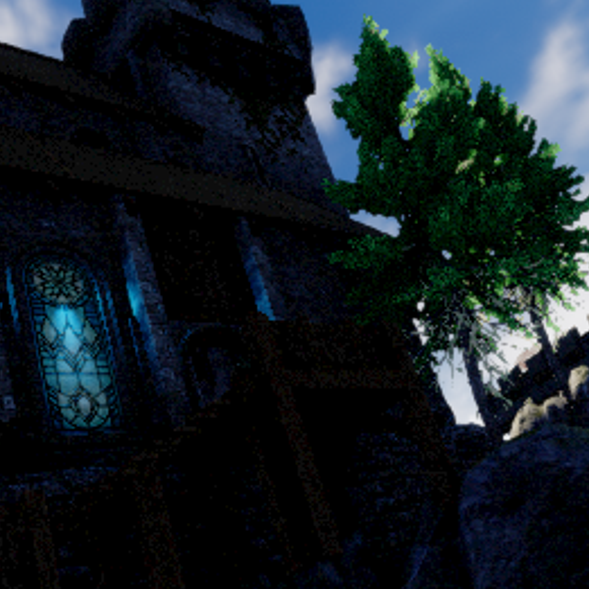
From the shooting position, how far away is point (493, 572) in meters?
11.0

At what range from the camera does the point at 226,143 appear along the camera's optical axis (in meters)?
24.9

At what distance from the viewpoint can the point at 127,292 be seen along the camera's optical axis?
15.1 meters

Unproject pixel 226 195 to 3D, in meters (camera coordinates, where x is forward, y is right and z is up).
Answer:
(18.98, -1.57, 2.43)

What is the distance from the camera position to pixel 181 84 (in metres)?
25.4

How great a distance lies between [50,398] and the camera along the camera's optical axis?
13.0 metres

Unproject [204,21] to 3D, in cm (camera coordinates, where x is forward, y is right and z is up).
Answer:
(2707, -292, 946)

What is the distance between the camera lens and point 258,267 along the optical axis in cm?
1696

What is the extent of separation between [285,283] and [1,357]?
7.17 metres

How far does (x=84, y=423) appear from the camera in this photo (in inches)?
512

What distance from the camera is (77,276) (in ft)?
48.4

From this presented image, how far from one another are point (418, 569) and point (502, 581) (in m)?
1.48

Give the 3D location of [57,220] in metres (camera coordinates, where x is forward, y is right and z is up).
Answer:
(15.22, -4.50, 1.38)

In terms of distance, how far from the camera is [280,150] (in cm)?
2650
